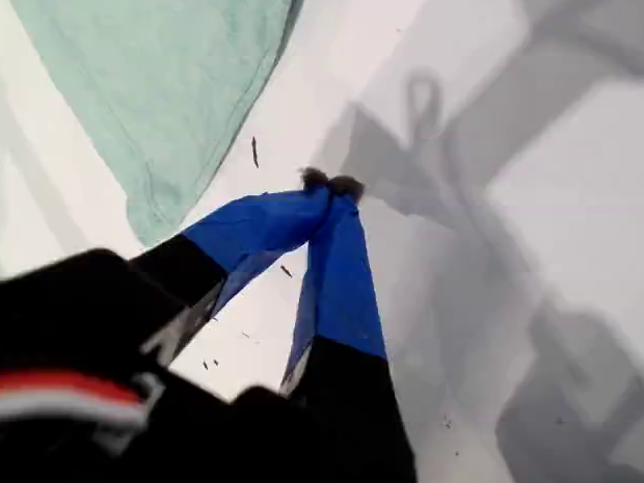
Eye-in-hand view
Let me know the depth of the spot at pixel (423, 325). [centimeters] Leave out the unit. Answer: 16.7
What distance separates the spot at pixel (423, 325) from the spot at pixel (472, 451), in centimeters? Leave out the unit. Answer: 4.5
what depth is the spot at pixel (425, 333) at
[centimeters] Leave out the unit. Answer: 16.7
Check which of the spot at pixel (472, 451) and the spot at pixel (444, 19) is farther from the camera. Answer: spot at pixel (472, 451)
I need the actual distance from the spot at pixel (425, 333) to the spot at pixel (319, 17), not the on-screen one. [centimeters] Leave out the unit. Answer: 10.6
I need the actual distance from the spot at pixel (444, 19) to the spot at pixel (423, 44), not the on-screen one. [centimeters] Leave out the unit. Answer: 0.8
Guess how far the spot at pixel (319, 17) is from the lens. [centimeters] Leave out the unit. Answer: 15.8
What is the depth value of the spot at pixel (386, 5), in centimeters? Leave out the unit. Answer: 14.5
